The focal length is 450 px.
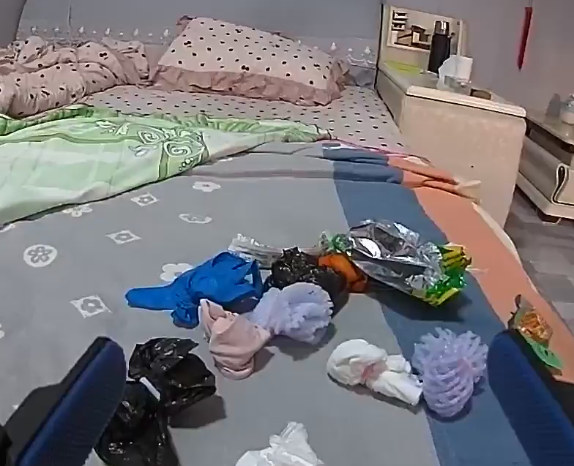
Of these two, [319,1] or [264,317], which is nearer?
[264,317]

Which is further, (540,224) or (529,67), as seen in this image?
(529,67)

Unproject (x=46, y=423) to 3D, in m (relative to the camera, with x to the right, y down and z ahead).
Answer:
(-0.048, 0.038, 0.074)

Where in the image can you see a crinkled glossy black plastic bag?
(159, 399)

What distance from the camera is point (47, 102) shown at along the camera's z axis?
1.293 metres

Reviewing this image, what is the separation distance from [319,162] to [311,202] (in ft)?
0.610

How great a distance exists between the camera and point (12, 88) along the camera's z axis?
1.125m

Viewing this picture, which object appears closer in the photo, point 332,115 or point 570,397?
point 570,397

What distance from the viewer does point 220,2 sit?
2016 millimetres

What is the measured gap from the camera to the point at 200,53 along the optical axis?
1.760 meters

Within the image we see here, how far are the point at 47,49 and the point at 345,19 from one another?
1.422m

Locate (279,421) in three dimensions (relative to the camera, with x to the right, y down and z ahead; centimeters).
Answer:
(-0.7, 14.6, 32.7)

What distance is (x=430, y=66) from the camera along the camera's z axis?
1.995 meters

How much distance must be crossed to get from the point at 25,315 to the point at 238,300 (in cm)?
22.8

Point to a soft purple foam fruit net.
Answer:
(448,374)

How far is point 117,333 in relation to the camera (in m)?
0.411

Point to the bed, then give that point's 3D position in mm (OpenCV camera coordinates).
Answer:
[12, 359], at (-247, 116, 341)

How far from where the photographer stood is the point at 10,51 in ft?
5.151

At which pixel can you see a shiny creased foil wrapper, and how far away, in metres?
[393, 257], 0.468 metres

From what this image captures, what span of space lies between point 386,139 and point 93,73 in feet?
3.825

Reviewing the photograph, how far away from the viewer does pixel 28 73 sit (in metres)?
1.505
